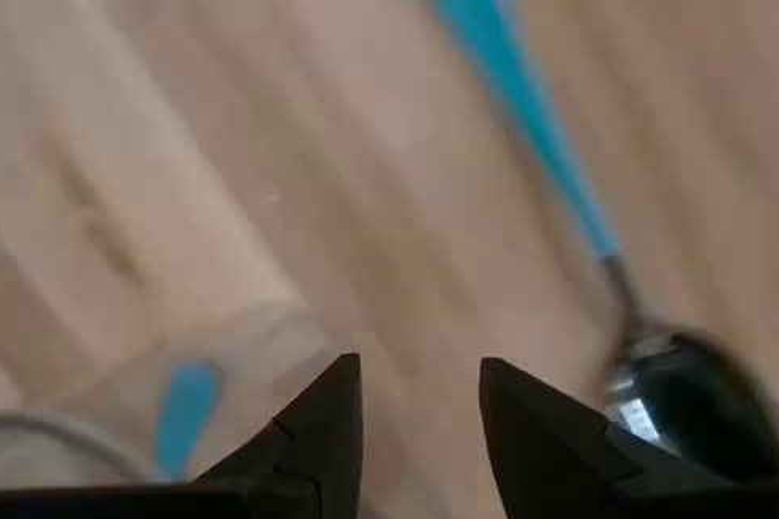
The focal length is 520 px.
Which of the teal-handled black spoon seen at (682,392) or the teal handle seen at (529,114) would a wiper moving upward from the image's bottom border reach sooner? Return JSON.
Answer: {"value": "the teal-handled black spoon"}
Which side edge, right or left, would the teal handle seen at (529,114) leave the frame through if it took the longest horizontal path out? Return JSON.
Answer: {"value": "left"}
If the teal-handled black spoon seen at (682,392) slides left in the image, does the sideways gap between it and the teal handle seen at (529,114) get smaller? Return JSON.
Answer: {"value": "yes"}
